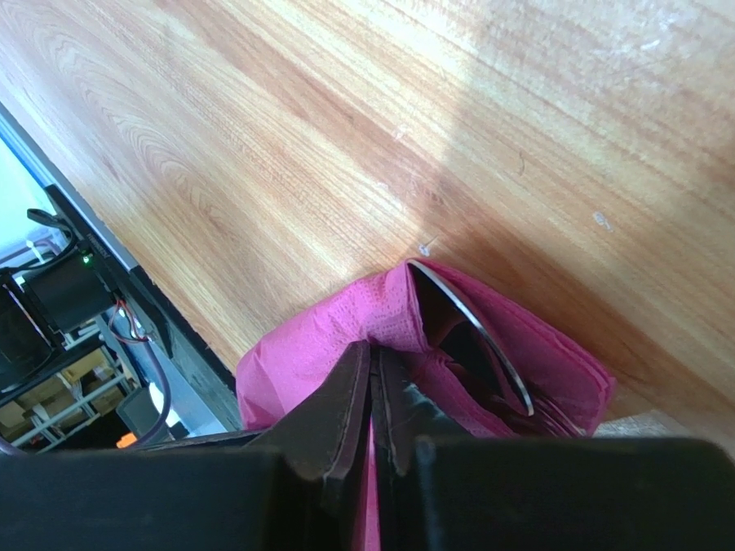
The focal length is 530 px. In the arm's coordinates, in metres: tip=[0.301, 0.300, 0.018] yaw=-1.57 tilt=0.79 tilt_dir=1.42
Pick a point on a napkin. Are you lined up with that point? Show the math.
Napkin: pixel (399, 312)
Where the gripper would land if lowered vertically: (389, 339)
Gap right in the picture: about 0.011 m
Gap up in the picture: about 0.025 m
Picture right, in the arm's axes = (cos(yaw), sin(yaw)) = (cos(-1.57), sin(-1.57)) = (0.001, -1.000)
Picture up, in the arm's axes = (-sin(yaw), cos(yaw)) = (1.000, 0.001)
Move = gap right * picture right + gap up * picture up = 0.011 * (0.001, -1.000) + 0.025 * (1.000, 0.001) = (0.025, -0.011) m
Goal = tip + move = (0.301, 0.300) + (0.025, -0.011) = (0.326, 0.289) m
Length of the move = sqrt(0.025^2 + (-0.011)^2) = 0.027 m
Lined up (within 0.02 m)? 0.027 >= 0.02, so no
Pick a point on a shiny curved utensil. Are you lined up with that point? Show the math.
Shiny curved utensil: pixel (473, 332)
Where the gripper would land if lowered vertically: (389, 339)
Gap right in the picture: about 0.029 m
Gap up in the picture: about 0.029 m
Picture right, in the arm's axes = (cos(yaw), sin(yaw)) = (cos(-1.57), sin(-1.57)) = (0.001, -1.000)
Picture up, in the arm's axes = (-sin(yaw), cos(yaw)) = (1.000, 0.001)
Move = gap right * picture right + gap up * picture up = 0.029 * (0.001, -1.000) + 0.029 * (1.000, 0.001) = (0.029, -0.029) m
Goal = tip + move = (0.301, 0.300) + (0.029, -0.029) = (0.330, 0.271) m
Length of the move = sqrt(0.029^2 + (-0.029)^2) = 0.041 m
Lined up (within 0.02 m)? 0.041 >= 0.02, so no
